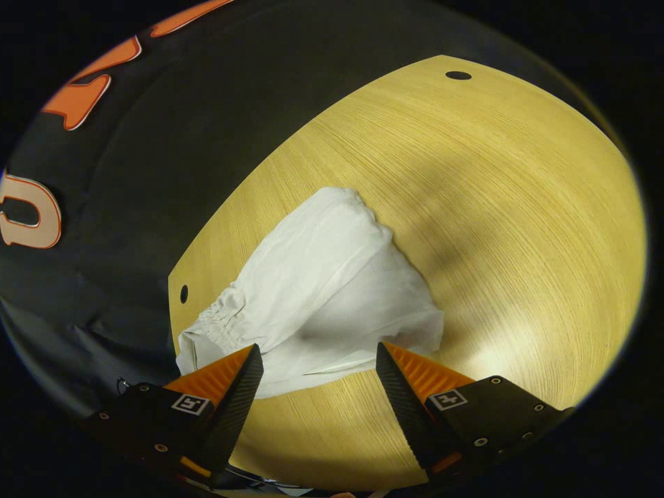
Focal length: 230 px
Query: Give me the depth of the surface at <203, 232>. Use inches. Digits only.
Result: 20.5
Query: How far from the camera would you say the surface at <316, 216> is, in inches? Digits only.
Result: 10.0
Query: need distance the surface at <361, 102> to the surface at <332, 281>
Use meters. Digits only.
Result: 0.393
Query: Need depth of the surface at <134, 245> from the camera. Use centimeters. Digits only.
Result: 41.4
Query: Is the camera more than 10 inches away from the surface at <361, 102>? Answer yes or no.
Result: Yes.
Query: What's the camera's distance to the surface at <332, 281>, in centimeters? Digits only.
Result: 21.1
